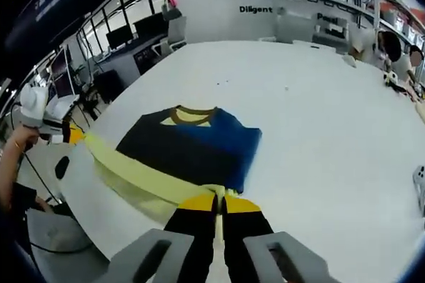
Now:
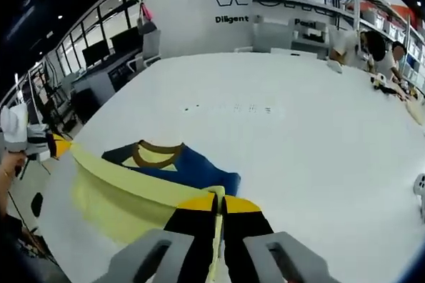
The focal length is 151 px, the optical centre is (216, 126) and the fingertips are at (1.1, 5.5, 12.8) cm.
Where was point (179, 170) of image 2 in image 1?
[213, 126]
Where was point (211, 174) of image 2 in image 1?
[239, 129]
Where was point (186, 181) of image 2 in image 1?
[213, 141]
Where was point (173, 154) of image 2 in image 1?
[207, 115]
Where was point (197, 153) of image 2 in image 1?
[228, 113]
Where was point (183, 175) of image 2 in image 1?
[216, 130]
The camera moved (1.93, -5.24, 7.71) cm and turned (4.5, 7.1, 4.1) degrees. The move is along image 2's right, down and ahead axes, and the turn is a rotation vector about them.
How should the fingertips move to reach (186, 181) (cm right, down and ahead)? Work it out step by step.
In image 1: (213, 141)
Lens distortion: too large to triangulate
Depth by eye ≈ 25.1 cm
Right of the camera ≈ -5.4 cm
Down from the camera ≈ 9.7 cm
From the fingertips = (right, down, depth) − fingertips = (-5.4, 9.7, 25.1) − (1.1, 5.5, 12.8) = (-6.5, 4.2, 12.3) cm
Between the fingers? no
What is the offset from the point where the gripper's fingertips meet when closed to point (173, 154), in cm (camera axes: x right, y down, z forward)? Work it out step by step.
In image 1: (207, 115)
Lens distortion: small
Without the rotation = (207, 115) rotated by (-4.5, -7.1, -4.1) degrees = (188, 128)
Shift in y = 128 − 154 = -26 px
Pixels from centre = 128 − 126 = 2 px
Depth = (focal length × move down − pixels from centre × move ahead) ÷ shift = (151 × (-5.24) − 2 × 7.71) ÷ (-26) = (-791.24 − 15.42) ÷ (-26) = -806.66 ÷ (-26) = 31.0 cm
Right of the camera ≈ -9.2 cm
Down from the camera ≈ 6.1 cm
From the fingertips = (right, down, depth) − fingertips = (-9.2, 6.1, 31.0) − (1.1, 5.5, 12.8) = (-10.3, 0.6, 18.2) cm
Between the fingers? no
